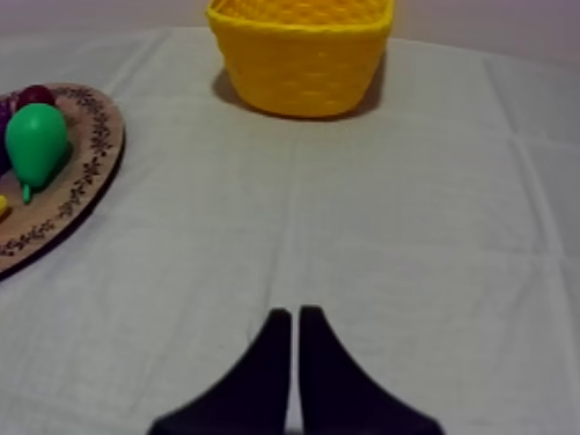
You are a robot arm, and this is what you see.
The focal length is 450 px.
Operator: So how far away from us is the yellow basket at pixel (x=299, y=82) in this picture (cm)? Roughly is fine.
Robot: 40 cm.
Operator: So how far away from us is pixel (x=301, y=63) in this picture (cm)? Roughly is fine.
Robot: 39 cm.
Operator: So how far away from us is pixel (x=27, y=317) in this picture (cm)? Roughly is fine.
Robot: 28 cm.
Operator: So how far away from us is pixel (x=485, y=222) in this picture (cm)? Roughly is fine.
Robot: 35 cm.
Operator: So how far away from us is pixel (x=48, y=234) in this picture (cm)? Roughly is fine.
Robot: 32 cm.
Operator: So how far away from us is pixel (x=148, y=96) in this picture (cm)? Roughly is fine.
Robot: 48 cm.
Operator: What is the distance between the camera and pixel (x=575, y=258) (cm)? Roughly is fine.
Robot: 32 cm.
Operator: How far away does pixel (x=162, y=105) sit from the point where this was shot (cm)? Roughly is fine.
Robot: 47 cm.
